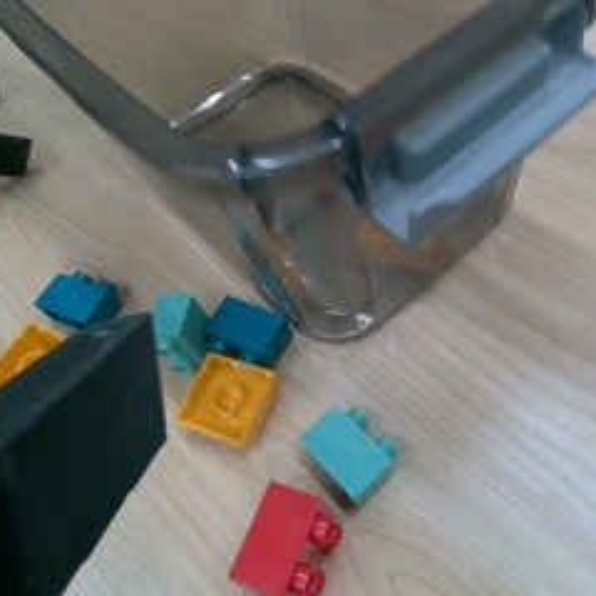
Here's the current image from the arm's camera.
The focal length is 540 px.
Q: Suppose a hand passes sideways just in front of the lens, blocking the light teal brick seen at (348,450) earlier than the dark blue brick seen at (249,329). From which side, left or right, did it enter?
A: Right
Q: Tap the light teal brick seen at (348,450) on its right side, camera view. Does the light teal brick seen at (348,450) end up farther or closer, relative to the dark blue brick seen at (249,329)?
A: Closer
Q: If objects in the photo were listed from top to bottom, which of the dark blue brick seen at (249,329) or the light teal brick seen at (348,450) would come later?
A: The light teal brick
